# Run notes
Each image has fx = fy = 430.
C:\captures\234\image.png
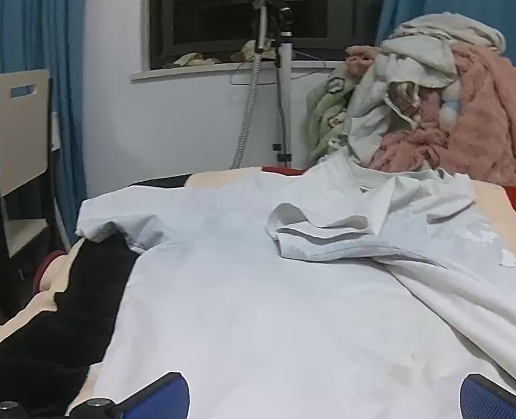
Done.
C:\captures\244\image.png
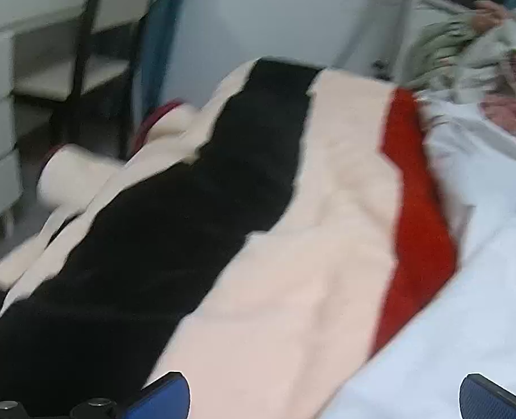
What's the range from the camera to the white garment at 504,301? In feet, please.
0.9 ft
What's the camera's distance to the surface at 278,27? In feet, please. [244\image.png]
5.6 ft
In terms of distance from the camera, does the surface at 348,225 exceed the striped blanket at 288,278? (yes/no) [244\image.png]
Yes
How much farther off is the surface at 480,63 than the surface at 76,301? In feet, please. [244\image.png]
3.1 ft
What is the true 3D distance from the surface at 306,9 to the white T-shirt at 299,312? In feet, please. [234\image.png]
5.7 ft
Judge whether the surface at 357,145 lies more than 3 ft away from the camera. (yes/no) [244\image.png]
No
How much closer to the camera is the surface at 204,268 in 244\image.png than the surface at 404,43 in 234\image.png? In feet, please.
3.4 ft
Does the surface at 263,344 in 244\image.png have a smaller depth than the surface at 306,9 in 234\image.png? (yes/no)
Yes
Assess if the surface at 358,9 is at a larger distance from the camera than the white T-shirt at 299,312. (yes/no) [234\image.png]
Yes
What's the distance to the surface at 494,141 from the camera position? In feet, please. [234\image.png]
3.5 ft
